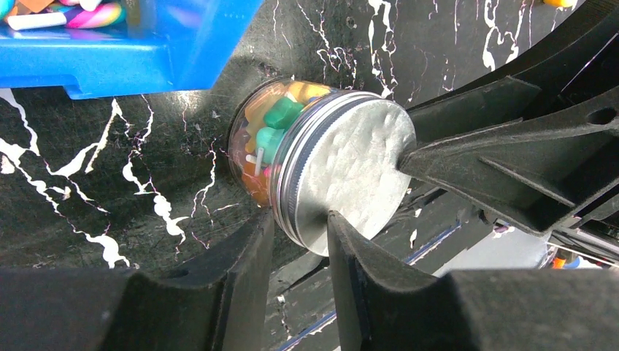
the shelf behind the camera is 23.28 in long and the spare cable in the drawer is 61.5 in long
Distance of the point at x=171, y=224 from the lens? 7.1 in
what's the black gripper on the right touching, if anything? it's touching the lid of a clear jar with colorful things inside.
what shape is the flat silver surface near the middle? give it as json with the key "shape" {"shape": "round"}
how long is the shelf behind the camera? 23.28 in
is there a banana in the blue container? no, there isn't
